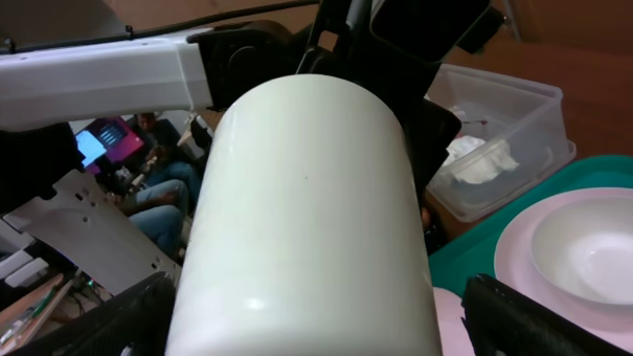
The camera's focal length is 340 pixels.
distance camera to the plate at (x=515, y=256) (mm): 383
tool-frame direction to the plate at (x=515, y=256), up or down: down
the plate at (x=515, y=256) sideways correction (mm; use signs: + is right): +220
